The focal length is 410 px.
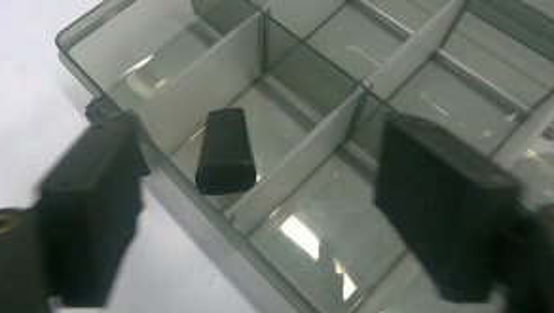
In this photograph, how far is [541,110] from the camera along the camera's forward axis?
155 millimetres

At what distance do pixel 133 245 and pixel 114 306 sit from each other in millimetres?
23

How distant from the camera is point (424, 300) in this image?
0.154 metres

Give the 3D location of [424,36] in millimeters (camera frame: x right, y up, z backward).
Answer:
(53, 43, -155)

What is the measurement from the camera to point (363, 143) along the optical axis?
0.170 metres

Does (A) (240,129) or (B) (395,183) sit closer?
(B) (395,183)

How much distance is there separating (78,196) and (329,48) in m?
0.154

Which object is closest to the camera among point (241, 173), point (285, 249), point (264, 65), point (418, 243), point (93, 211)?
point (93, 211)

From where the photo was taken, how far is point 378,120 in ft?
0.488

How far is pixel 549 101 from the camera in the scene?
6.12 inches

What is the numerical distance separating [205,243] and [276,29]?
0.282 ft

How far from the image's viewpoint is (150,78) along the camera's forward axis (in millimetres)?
190

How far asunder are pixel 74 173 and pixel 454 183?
67mm

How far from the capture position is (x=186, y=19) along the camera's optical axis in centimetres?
19.5

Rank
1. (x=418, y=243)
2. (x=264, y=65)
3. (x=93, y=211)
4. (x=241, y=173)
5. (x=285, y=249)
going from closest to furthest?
(x=93, y=211), (x=418, y=243), (x=241, y=173), (x=285, y=249), (x=264, y=65)

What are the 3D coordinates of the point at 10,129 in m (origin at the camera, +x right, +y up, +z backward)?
(-0.124, 0.012, -0.179)

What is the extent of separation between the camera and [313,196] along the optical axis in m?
0.168

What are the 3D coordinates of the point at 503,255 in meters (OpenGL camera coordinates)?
(0.039, -0.017, -0.076)

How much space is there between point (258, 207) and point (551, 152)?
121 mm

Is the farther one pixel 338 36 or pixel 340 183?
pixel 338 36

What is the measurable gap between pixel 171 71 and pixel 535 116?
0.487 feet

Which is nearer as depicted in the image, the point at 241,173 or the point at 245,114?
the point at 241,173

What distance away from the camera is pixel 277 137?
0.178 meters
